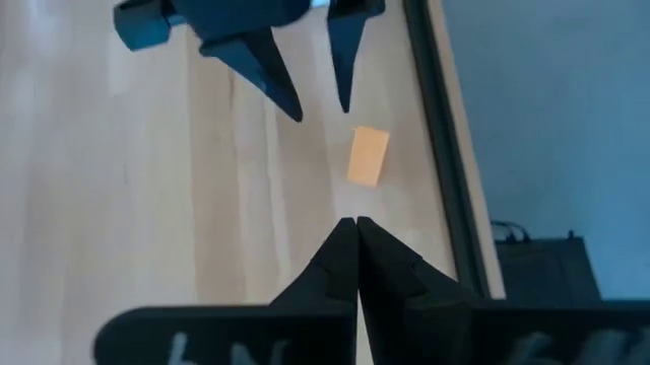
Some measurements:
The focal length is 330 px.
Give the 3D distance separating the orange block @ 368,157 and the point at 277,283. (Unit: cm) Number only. 15
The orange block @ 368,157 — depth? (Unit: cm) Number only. 32
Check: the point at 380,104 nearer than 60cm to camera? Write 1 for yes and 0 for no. 1
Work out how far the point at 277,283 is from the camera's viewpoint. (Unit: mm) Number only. 307
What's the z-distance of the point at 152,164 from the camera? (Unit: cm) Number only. 34
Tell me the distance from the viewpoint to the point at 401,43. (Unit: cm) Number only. 34
